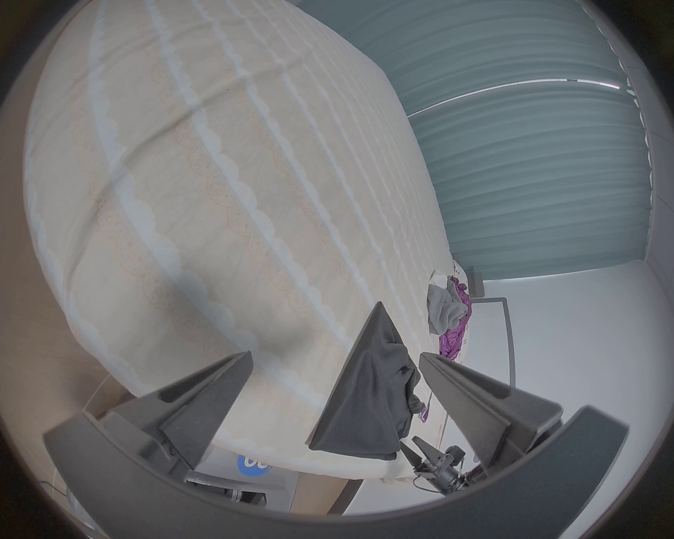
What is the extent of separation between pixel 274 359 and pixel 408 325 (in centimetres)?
33.0

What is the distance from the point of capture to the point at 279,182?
16.4cm

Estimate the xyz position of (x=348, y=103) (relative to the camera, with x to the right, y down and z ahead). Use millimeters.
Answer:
(24, -343, 293)

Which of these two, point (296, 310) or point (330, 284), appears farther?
point (330, 284)

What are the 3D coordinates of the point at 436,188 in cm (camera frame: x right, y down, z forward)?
(85.4, -69.6, 135.5)

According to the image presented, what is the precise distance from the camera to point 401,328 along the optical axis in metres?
0.356

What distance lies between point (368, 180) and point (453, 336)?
2.388ft

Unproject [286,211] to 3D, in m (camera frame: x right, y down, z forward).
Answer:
(-0.048, -0.057, 0.168)

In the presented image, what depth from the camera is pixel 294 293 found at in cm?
16.6

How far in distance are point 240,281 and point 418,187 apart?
75.1cm

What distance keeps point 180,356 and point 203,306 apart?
0.037 meters

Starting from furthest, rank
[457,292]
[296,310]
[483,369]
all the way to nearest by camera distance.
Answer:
[483,369] → [457,292] → [296,310]

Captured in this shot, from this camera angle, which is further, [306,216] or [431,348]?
[431,348]

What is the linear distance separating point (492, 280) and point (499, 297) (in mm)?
259

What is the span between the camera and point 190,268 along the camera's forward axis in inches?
3.93

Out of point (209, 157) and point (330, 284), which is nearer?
point (209, 157)

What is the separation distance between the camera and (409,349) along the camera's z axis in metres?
0.383

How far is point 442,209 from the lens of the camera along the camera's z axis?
4.746 feet

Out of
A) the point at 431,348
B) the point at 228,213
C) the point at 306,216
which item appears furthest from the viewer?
the point at 431,348

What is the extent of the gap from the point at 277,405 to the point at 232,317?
0.296 ft

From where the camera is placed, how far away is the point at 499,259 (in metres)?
1.408

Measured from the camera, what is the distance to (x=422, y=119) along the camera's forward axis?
3.487ft

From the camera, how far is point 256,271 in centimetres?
13.8
